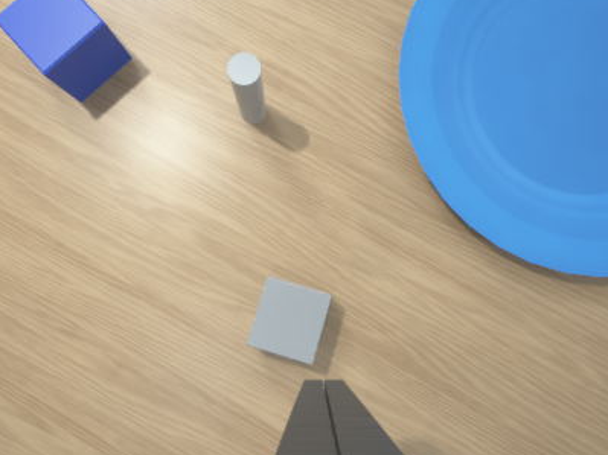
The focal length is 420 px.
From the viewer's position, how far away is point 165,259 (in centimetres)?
27.6

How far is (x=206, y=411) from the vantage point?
27.1 cm

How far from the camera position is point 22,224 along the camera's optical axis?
0.272m

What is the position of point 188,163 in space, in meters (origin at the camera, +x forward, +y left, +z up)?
(0.281, 0.079, 0.043)

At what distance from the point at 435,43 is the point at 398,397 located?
233mm

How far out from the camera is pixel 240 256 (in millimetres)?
278

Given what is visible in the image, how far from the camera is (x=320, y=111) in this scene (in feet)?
0.944

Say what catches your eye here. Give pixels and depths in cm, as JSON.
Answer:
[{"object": "cylinder", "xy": [247, 87], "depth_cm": 22.3}, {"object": "block", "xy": [290, 320], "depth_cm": 25.2}, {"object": "plate", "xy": [590, 85], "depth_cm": 29.4}]

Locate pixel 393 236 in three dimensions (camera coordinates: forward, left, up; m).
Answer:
(0.284, -0.059, -0.006)

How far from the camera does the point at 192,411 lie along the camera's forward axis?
0.886 ft

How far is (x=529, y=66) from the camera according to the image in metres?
0.293

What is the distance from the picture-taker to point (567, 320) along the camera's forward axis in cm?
28.6
